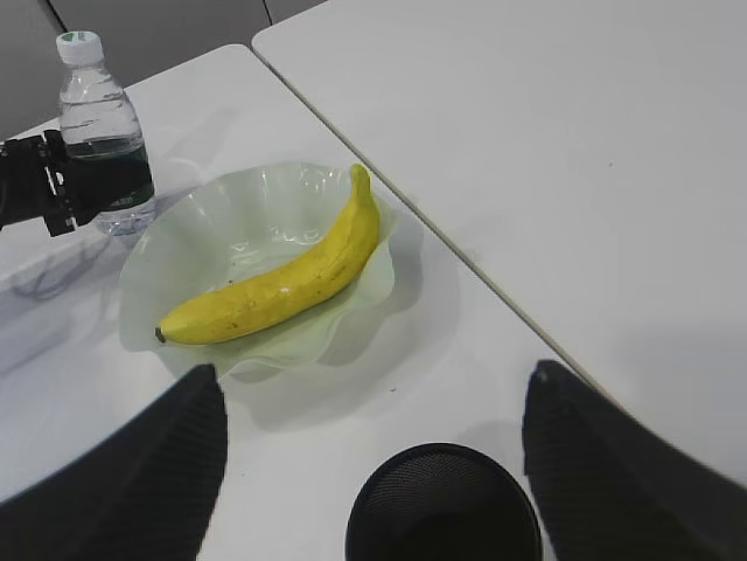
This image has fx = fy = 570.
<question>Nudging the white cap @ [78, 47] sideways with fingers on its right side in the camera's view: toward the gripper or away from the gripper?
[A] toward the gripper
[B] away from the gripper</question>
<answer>B</answer>
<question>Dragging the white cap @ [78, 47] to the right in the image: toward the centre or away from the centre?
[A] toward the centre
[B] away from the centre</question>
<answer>A</answer>
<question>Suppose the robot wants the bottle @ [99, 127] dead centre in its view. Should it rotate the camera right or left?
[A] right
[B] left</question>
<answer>B</answer>
